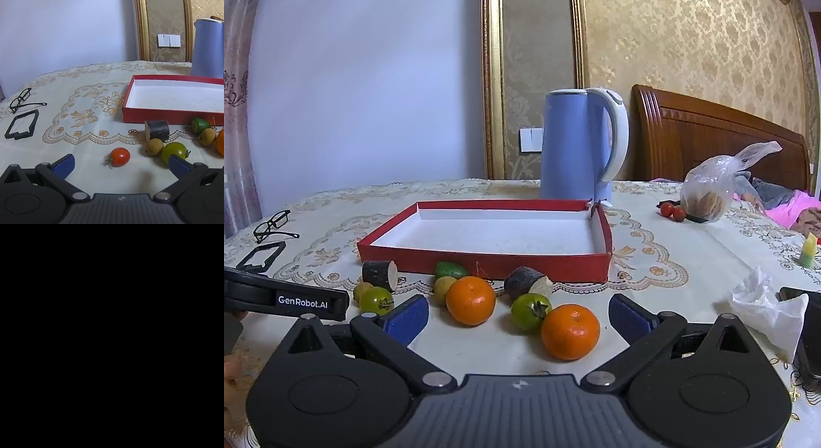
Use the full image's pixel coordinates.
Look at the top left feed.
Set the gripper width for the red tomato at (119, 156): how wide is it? Approximately 2.8 centimeters
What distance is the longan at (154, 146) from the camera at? Approximately 19.1 centimeters
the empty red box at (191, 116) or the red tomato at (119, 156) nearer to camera The red tomato
